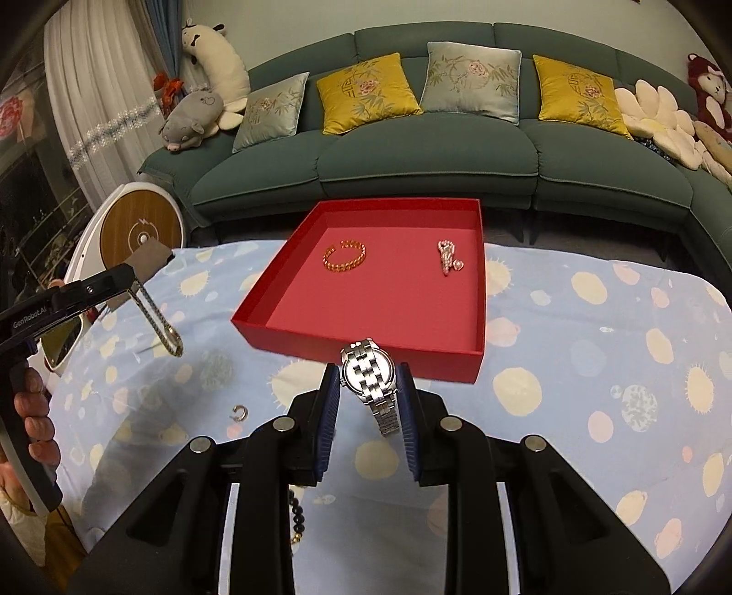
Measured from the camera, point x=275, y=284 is 12.9 in away.
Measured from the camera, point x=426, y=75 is 36.4 in away.
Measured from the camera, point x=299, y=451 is 2.6 in away.
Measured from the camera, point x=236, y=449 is 2.6 in away.
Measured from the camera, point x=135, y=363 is 12.3 in away.
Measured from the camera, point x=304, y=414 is 3.2 in away.
